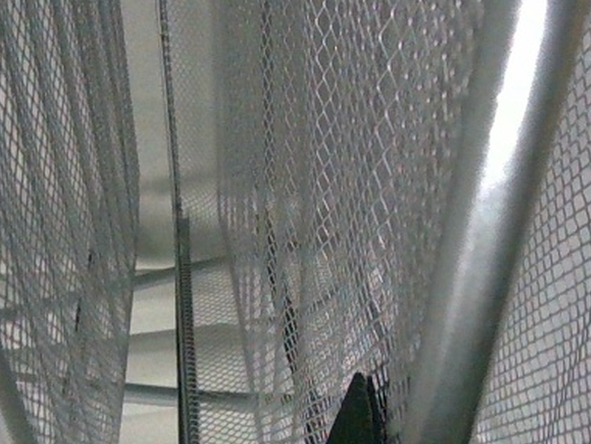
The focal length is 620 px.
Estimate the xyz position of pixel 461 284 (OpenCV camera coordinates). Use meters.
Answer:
(0.017, 0.006, 0.062)

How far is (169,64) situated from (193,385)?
20.1cm

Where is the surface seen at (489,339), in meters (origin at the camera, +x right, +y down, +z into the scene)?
(0.020, 0.012, 0.063)

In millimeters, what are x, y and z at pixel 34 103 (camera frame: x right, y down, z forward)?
(-70, -32, 167)

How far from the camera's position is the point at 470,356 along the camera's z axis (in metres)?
0.06

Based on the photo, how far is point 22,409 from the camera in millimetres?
116

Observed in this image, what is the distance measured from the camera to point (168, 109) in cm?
42.4

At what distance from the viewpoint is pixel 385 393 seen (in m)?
0.08

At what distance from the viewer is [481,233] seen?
2.36 inches

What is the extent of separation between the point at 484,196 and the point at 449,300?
1.1 centimetres

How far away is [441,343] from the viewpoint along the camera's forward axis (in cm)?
6.4

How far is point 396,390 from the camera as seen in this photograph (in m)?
0.08

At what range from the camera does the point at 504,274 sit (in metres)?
0.06

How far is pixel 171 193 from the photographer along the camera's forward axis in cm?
43.3
